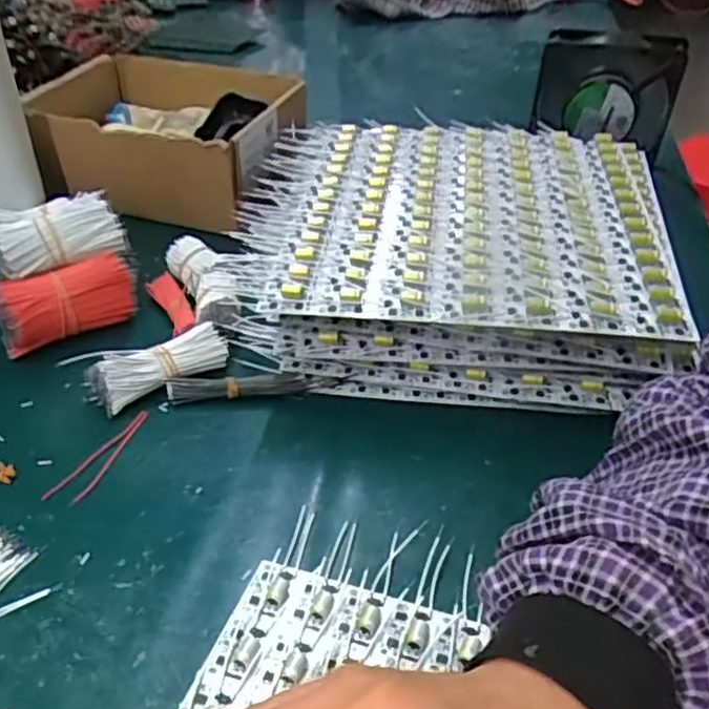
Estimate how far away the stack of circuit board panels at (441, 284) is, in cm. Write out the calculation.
Edge pixels: (239, 276), (689, 304)
Actual size ≈ 33.1 cm
Size in the image = sqrt((689 - 239)^2 + (304 - 276)^2) = 451 px
Focal length ≈ 700 px
Distance from the camera = focal length * actual size / size in the image = 700 * 33.1 / 451 = 51.4 cm
